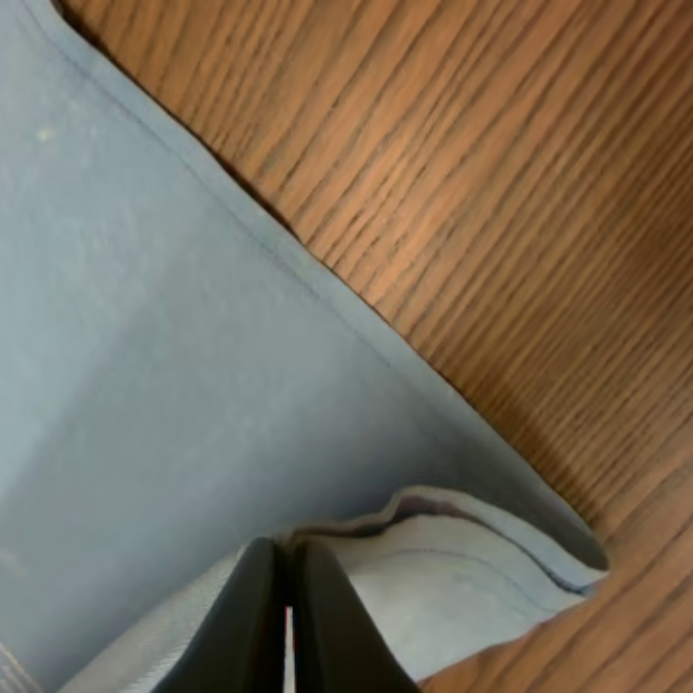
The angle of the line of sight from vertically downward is 19 deg.
